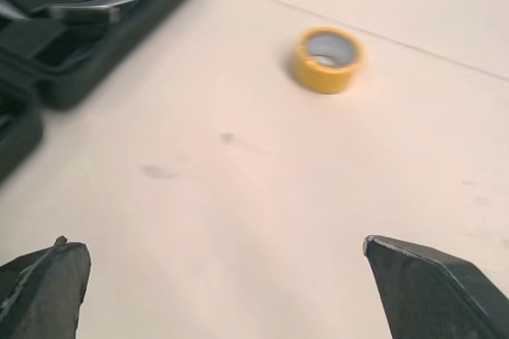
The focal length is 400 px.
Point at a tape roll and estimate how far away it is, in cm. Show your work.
Location: (327, 60)
Edge pixels: (295, 50), (356, 70)
Size in the image = √((356 - 295)² + (70 - 50)²) = 64 px
Physical size ≈ 4.2 cm
Distance = focal length · physical size / size in the image = 400 · 4.2 / 64 = 26.2 cm
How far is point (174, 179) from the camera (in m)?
0.227
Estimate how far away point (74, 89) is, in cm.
23.3
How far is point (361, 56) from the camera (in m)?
0.262
